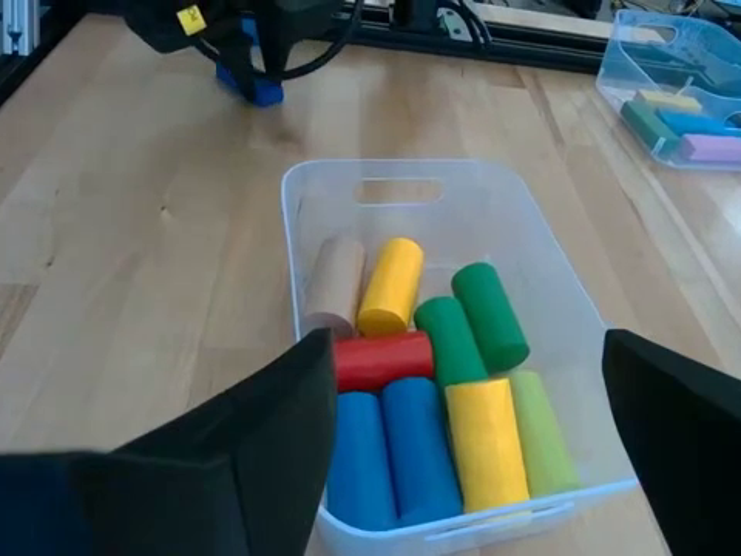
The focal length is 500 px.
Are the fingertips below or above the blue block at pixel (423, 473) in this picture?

Above

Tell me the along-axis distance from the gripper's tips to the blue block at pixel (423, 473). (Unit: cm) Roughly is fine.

8 centimeters

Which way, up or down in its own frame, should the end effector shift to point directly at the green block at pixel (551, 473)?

Down

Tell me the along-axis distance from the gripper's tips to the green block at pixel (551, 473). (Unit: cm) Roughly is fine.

9 centimeters

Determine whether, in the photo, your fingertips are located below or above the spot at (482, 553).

Above

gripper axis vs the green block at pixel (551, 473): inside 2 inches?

No

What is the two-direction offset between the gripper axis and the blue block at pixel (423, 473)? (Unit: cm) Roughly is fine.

1 centimeter to the left and 10 centimeters down

